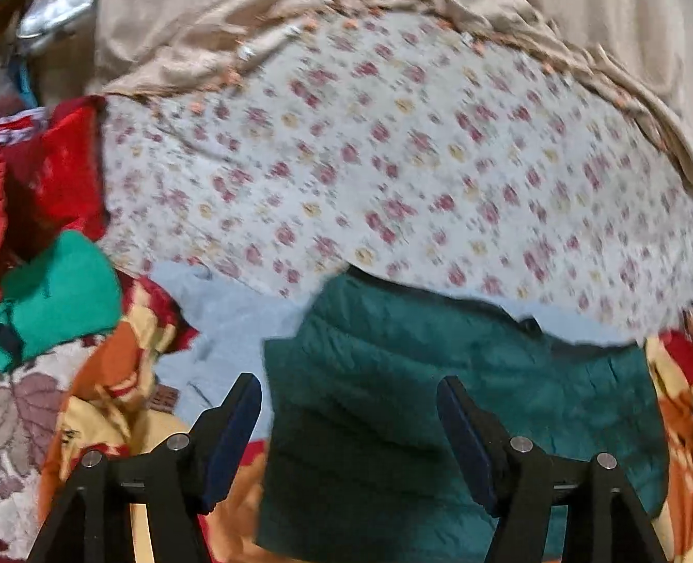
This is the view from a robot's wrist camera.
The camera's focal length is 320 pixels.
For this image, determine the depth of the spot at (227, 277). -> 459 millimeters
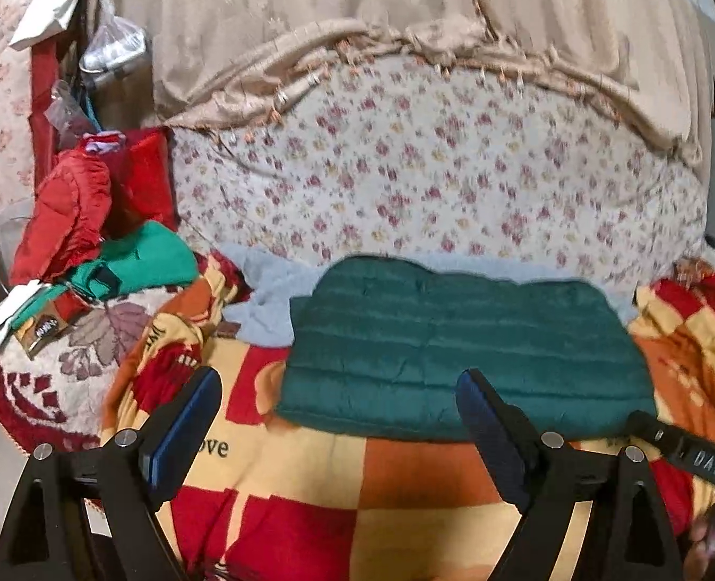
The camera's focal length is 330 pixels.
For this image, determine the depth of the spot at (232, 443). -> 305 millimeters
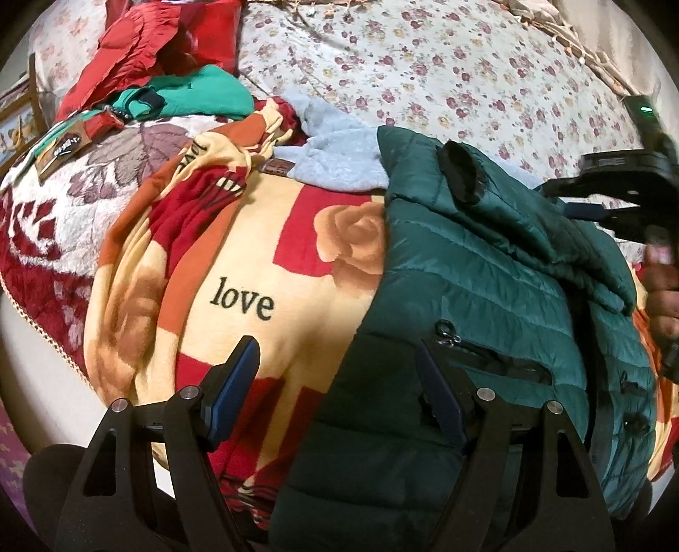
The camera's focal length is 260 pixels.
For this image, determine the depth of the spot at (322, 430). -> 111 millimeters
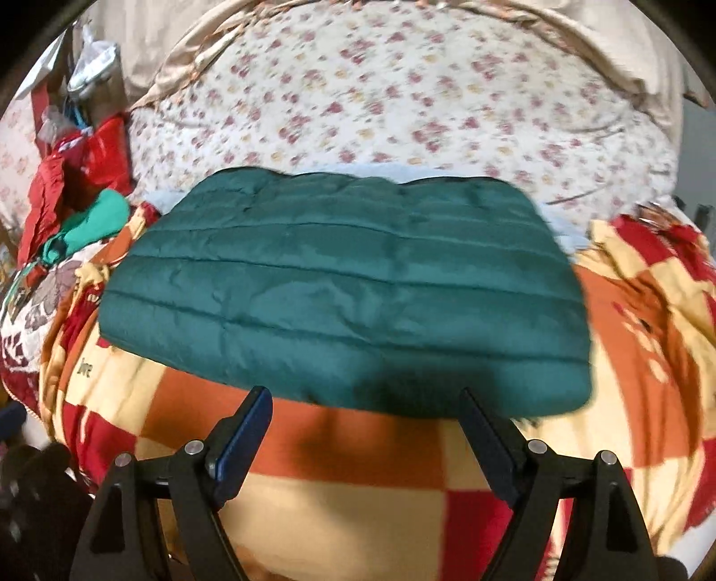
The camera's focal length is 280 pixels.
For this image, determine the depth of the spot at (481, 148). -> 394 millimeters
